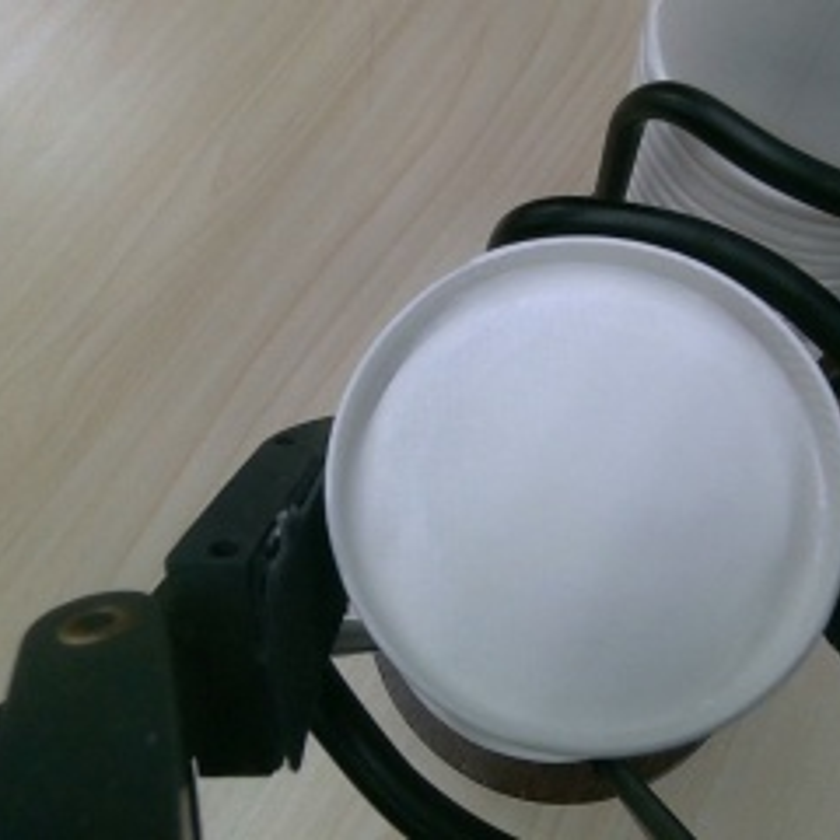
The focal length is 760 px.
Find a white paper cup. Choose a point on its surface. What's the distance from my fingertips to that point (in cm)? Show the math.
Where the fingertips would meet: pixel (570, 463), depth ≈ 11.2 cm
White paper cup: pixel (589, 474), depth ≈ 8.0 cm
Forward = object depth − fingertip depth = 8.0 − 11.2 = -3.2 cm
Right of the fingertips ≈ -0.1 cm
Down from the fingertips ≈ -0.1 cm
Straight-line distance = √(forward² + right² + down²) = √((-3.2)² + (-0.1)² + (-0.1)²) = 3.2 cm
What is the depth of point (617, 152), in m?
0.14
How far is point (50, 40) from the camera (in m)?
0.28
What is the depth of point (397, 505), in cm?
8.1
